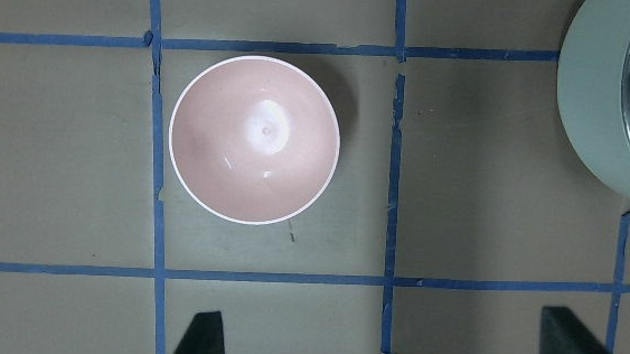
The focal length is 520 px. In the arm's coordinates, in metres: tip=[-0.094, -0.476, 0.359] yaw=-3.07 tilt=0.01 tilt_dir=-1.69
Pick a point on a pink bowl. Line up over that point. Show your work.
Pink bowl: at (253, 132)
Spot straight below the gripper: (352, 157)
Offset right in the image ≈ -0.096 m
Offset up in the image ≈ 0.028 m
Image right, in the arm's axes = (cos(yaw), sin(yaw)) = (cos(-3.07), sin(-3.07)) = (-0.997, -0.072)
Image up, in the arm's axes = (-sin(yaw), cos(yaw)) = (0.072, -0.997)
Move = offset right × image right + offset up × image up = -0.096 × (-0.997, -0.072) + 0.028 × (0.072, -0.997) = (0.098, -0.021) m
Goal = tip + move = (-0.094, -0.476) + (0.098, -0.021) = (0.004, -0.497) m
Distance to move = √(0.098² + (-0.021)²) = 0.100 m
Already lined up (within 0.02 m)? 0.100 ≥ 0.02, so no
